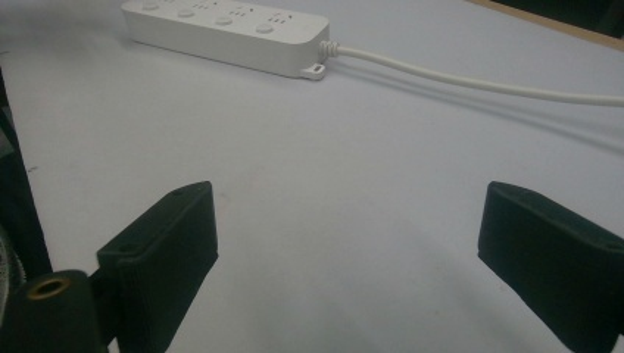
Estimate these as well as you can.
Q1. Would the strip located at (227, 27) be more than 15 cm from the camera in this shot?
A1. Yes.

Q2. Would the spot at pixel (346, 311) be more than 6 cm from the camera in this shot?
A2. Yes.

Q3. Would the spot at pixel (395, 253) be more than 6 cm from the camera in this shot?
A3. Yes.

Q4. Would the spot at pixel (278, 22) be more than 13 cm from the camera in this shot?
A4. Yes.

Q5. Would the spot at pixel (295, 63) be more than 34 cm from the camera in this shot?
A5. No.

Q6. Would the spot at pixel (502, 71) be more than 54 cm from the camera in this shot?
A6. No.

